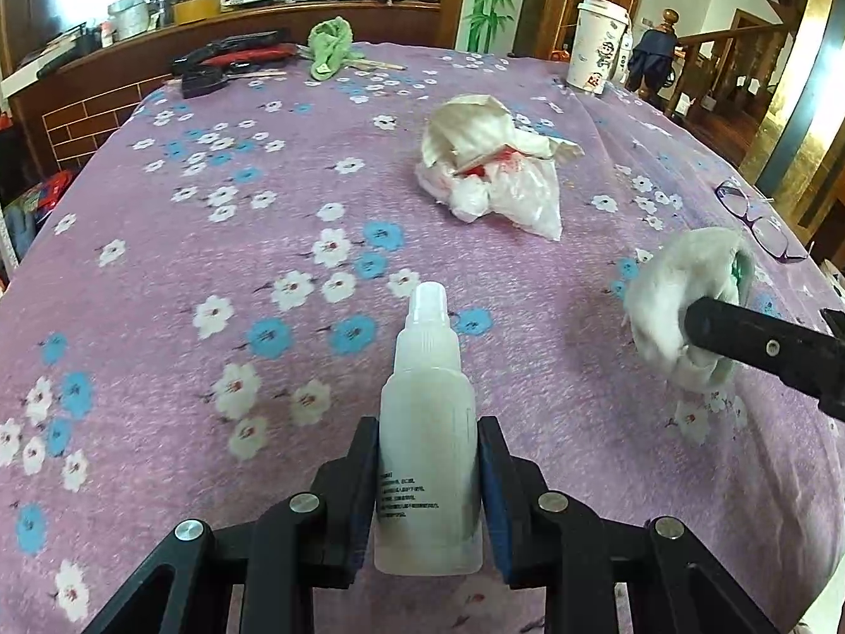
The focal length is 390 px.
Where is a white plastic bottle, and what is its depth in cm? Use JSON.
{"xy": [426, 445], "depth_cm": 9.9}
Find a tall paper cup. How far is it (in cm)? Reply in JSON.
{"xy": [598, 53], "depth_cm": 48.3}
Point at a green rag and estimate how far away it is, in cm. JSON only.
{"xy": [330, 47], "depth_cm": 42.9}
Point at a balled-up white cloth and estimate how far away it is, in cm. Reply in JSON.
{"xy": [680, 303], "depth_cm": 12.3}
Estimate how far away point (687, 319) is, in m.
0.121
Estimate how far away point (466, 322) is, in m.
0.195
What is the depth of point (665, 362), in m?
0.131
